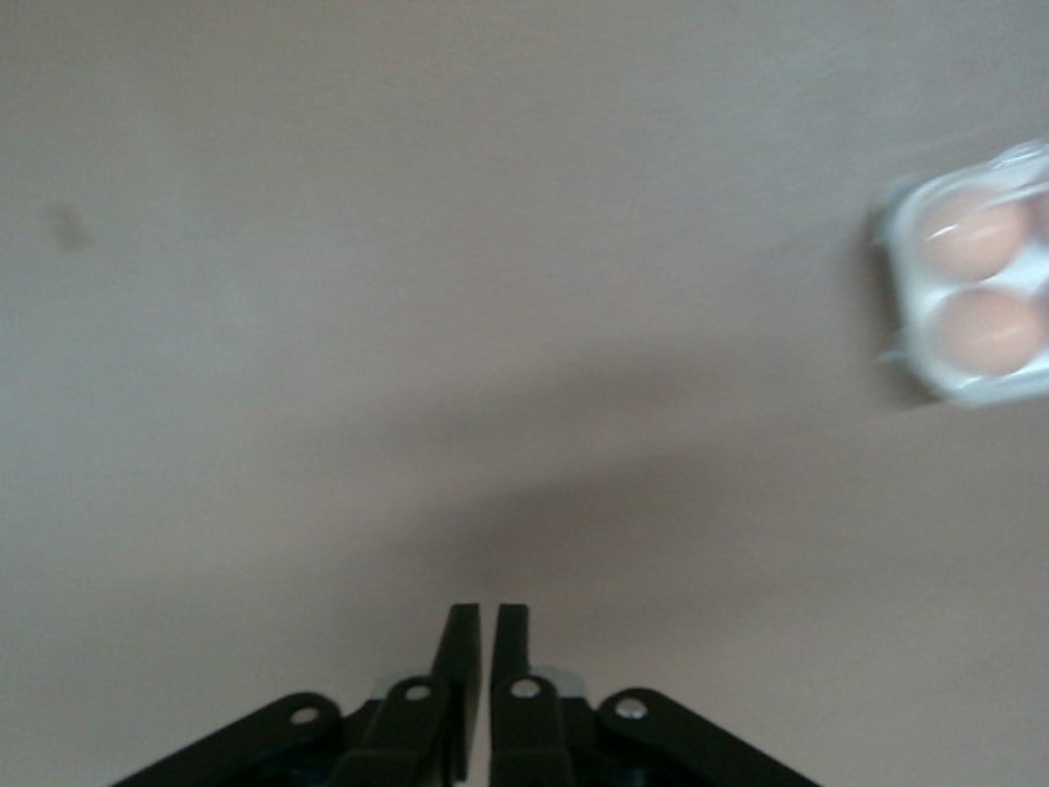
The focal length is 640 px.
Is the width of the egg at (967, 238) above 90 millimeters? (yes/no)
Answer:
No
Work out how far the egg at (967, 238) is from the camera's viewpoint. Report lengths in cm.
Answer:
~26.5 centimeters
